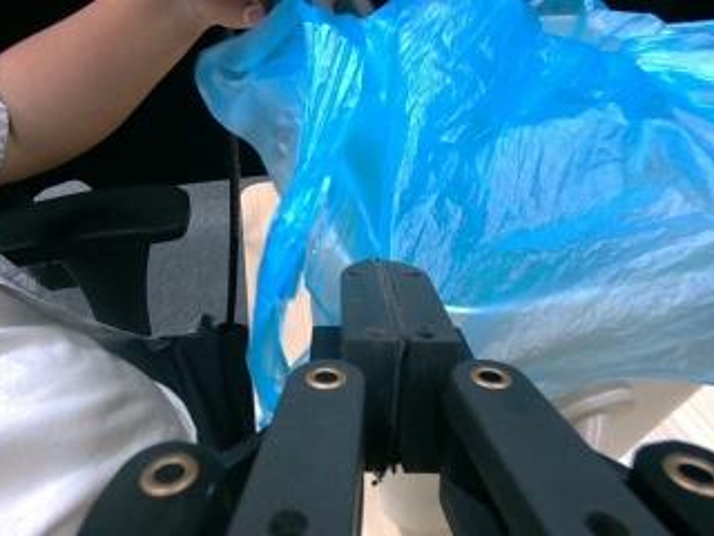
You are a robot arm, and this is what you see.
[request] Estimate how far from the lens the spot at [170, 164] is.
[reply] 148.6 cm
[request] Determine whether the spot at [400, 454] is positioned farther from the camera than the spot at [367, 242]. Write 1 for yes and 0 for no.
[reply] 0
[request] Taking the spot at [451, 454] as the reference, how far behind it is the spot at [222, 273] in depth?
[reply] 132.5 cm
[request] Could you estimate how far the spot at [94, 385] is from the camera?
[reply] 36.1 cm
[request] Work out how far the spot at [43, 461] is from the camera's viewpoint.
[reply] 29.1 cm
